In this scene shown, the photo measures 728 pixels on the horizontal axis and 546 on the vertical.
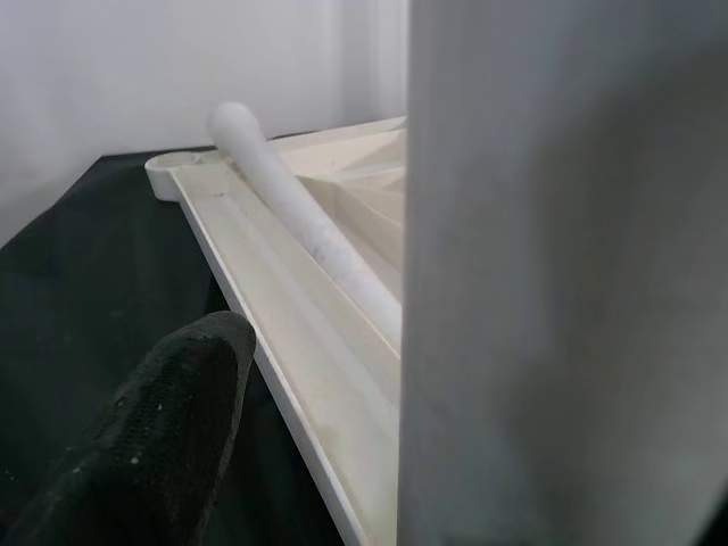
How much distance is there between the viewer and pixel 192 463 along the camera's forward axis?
0.215 ft

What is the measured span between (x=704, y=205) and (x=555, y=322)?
0.04 m

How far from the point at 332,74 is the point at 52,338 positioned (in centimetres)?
48.4

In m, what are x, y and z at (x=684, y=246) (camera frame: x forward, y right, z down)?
(0.109, 0.075, -0.006)

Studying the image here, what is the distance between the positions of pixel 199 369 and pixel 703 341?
0.401ft

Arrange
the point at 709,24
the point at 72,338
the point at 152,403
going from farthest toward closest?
the point at 72,338 > the point at 709,24 > the point at 152,403

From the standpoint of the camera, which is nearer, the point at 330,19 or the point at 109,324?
the point at 109,324

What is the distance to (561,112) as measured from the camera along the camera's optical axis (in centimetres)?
11.7

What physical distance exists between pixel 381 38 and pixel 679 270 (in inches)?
23.52

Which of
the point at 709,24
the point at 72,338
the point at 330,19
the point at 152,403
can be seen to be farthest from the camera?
the point at 330,19

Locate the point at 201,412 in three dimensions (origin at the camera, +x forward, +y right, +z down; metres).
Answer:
(0.069, -0.025, 0.021)

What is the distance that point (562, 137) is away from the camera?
11.9cm

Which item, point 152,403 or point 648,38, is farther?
point 648,38

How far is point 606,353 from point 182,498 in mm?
112

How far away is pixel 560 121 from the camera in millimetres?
118

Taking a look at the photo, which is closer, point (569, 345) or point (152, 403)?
point (152, 403)

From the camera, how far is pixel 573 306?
4.91 inches

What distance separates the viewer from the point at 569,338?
5.02 inches

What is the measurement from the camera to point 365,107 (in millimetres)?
662

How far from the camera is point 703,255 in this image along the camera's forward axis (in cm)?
10.9

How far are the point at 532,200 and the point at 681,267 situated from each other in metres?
0.04

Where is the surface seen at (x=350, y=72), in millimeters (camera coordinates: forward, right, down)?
(636, -23, -275)

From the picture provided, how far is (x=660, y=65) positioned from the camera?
0.10m
